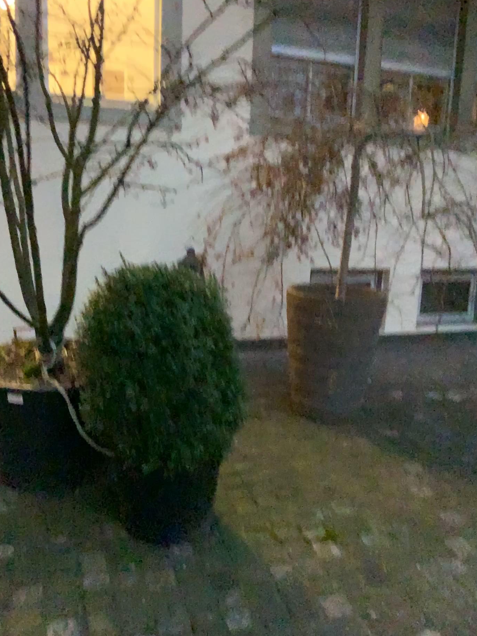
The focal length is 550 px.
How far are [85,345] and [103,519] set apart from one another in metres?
0.69

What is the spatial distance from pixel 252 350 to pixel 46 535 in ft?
7.90

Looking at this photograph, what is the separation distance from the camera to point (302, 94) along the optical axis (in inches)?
96.7

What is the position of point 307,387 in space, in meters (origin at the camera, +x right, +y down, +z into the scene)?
(0.40, 0.40, 3.19)

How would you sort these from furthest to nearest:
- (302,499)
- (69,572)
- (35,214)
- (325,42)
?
(325,42) > (35,214) > (302,499) > (69,572)

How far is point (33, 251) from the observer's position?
231cm

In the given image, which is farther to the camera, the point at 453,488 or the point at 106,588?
the point at 453,488

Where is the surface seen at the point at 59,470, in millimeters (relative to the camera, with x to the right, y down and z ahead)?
(-732, 623, 2255)

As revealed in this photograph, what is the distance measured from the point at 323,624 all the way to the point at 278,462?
863 millimetres

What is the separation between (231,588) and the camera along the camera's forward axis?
1.85 meters

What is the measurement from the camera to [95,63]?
208 cm

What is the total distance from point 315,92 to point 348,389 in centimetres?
160

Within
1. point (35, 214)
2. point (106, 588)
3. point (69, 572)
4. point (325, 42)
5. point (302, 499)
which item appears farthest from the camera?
point (325, 42)

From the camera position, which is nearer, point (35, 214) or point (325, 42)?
point (35, 214)

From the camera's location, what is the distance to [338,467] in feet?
8.53

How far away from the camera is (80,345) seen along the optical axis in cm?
196

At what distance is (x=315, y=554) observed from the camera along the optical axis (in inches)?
83.1

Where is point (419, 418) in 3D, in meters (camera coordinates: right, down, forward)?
(1.00, 0.55, 3.05)

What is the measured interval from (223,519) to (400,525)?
2.27 feet

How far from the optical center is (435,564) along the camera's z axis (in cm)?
190

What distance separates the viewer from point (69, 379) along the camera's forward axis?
7.45 ft

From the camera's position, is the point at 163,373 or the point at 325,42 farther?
the point at 325,42

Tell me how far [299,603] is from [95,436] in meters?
0.92
